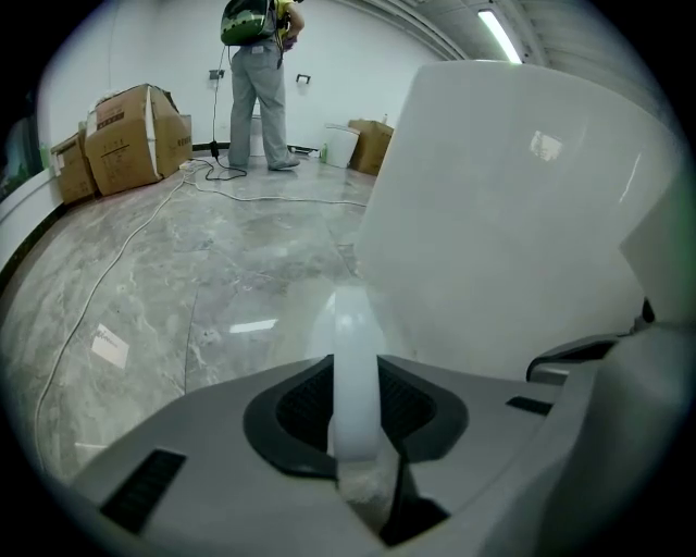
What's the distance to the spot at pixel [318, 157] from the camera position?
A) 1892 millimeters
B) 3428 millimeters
A) 1892 millimeters
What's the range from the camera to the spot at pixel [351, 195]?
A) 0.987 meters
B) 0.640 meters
A) 0.987 meters
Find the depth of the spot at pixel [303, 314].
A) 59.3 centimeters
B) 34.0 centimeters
B) 34.0 centimeters
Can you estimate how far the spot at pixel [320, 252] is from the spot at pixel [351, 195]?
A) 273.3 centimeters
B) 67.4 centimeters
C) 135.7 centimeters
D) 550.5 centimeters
B) 67.4 centimeters
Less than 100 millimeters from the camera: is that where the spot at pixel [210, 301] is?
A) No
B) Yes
A) No
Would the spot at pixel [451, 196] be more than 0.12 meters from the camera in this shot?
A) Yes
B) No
A) Yes
